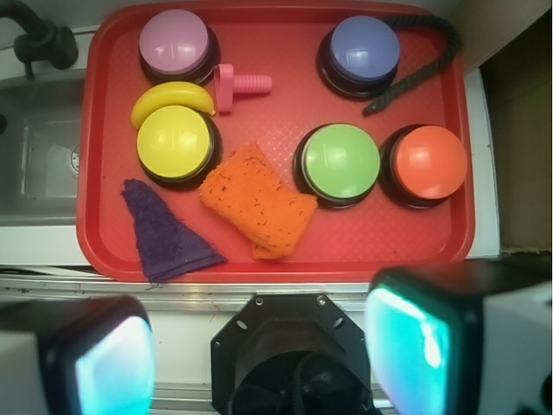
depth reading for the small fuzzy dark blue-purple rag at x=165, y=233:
0.28 m
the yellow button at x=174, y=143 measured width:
0.07 m
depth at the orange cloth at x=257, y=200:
0.26 m
